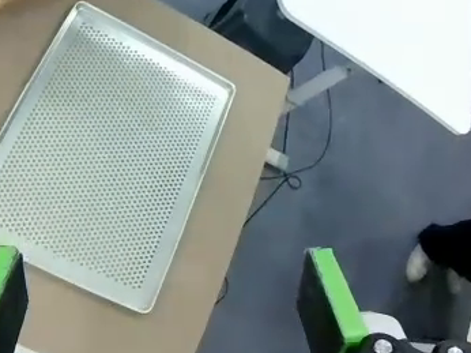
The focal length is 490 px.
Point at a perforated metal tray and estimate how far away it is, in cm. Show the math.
Location: (87, 183)
Edge pixels: (13, 110), (193, 200)
Apparent span = sqrt((193 - 13)**2 + (200 - 110)**2) = 201 px
Real span ~ 30.6 cm
Distance from the camera = focal length * real span / apparent span = 490 * 30.6 / 201 = 74.6 cm
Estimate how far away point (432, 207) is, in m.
2.095
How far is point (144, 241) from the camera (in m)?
0.718
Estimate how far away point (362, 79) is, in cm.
215.5
